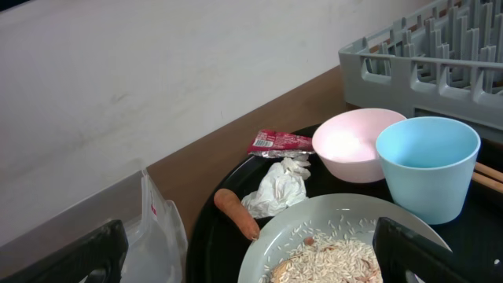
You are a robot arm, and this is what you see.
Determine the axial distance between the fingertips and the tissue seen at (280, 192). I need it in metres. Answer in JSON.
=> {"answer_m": 0.196}
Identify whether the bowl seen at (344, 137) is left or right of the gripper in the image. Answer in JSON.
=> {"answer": "right"}
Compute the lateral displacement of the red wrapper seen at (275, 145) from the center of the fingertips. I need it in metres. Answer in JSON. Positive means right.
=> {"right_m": 0.038}
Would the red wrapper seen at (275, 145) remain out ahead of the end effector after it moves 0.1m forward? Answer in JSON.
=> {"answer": true}
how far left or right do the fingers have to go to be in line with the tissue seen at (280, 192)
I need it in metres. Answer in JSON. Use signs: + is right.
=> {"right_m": 0.036}
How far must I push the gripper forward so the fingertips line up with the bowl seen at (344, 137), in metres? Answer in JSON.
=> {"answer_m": 0.273}
